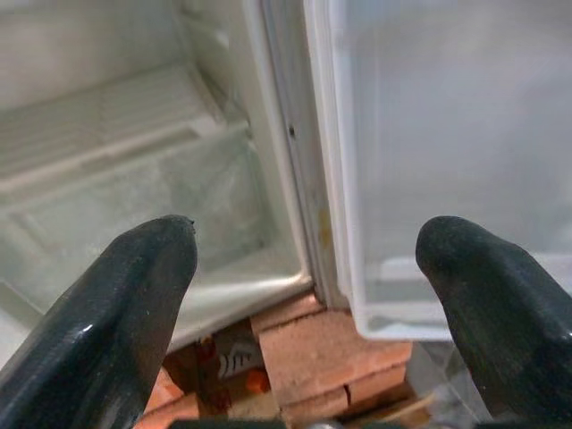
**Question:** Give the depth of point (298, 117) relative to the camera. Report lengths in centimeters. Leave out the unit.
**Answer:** 32.3

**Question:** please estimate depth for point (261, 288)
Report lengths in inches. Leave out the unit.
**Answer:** 20.6

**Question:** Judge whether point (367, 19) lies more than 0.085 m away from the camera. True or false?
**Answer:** true

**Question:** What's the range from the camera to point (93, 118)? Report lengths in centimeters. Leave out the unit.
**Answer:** 47.0

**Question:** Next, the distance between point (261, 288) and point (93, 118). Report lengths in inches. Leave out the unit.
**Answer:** 12.5

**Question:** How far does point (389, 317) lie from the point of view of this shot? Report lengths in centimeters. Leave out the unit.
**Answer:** 36.9

